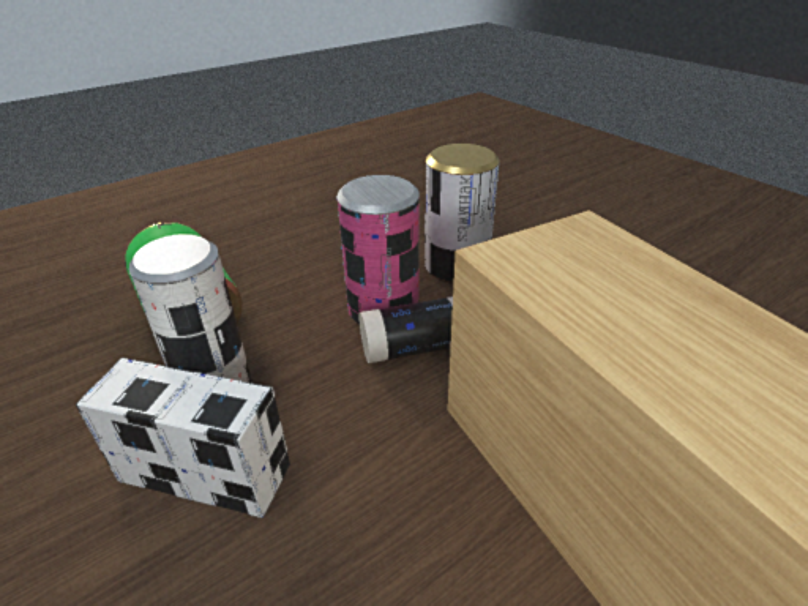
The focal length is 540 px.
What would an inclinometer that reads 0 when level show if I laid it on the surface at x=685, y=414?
0 degrees
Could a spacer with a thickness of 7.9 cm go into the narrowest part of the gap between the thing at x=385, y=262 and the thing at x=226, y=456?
yes
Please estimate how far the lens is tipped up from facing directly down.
53 degrees
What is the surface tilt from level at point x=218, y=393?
0 degrees
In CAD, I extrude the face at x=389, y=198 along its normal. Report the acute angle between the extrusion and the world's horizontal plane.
88 degrees
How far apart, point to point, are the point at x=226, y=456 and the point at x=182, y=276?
10.8 cm
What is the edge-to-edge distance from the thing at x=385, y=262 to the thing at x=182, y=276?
10.7 cm
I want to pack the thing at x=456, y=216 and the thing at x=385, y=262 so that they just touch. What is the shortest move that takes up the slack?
3.6 cm
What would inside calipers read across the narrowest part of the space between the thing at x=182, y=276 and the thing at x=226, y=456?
1.3 cm
